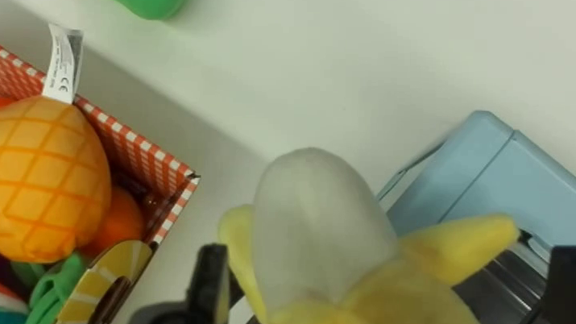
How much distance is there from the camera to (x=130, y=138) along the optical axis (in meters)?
0.352

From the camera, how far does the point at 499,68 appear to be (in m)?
0.453

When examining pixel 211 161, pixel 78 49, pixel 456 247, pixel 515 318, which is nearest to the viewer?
pixel 456 247

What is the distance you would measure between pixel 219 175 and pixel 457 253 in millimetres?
278

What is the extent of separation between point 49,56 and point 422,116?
11.41 inches

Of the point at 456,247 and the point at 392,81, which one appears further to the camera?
the point at 392,81

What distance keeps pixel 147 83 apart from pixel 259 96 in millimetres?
87

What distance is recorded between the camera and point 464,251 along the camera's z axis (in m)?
0.190

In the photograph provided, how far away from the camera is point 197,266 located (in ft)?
0.453

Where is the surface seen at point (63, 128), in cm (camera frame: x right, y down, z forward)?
(-12.7, -1.9, 33.1)

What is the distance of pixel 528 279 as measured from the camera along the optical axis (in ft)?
0.840

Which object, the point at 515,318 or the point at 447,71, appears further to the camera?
the point at 447,71

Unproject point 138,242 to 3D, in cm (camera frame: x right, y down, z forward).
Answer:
(-8.4, 4.5, 32.6)

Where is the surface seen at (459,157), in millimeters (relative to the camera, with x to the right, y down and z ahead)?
(70, -2, 245)

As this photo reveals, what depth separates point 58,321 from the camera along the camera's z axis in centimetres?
30.3

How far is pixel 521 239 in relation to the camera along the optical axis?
0.815ft

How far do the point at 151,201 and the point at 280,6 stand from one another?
17.8 cm

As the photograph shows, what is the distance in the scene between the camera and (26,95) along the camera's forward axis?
1.318ft

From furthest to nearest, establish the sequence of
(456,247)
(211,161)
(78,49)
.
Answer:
(211,161), (78,49), (456,247)

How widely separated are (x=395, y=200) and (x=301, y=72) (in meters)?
0.224

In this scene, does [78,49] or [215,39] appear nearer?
[78,49]

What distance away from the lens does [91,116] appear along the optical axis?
14.09 inches

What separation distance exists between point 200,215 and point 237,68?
0.378 feet
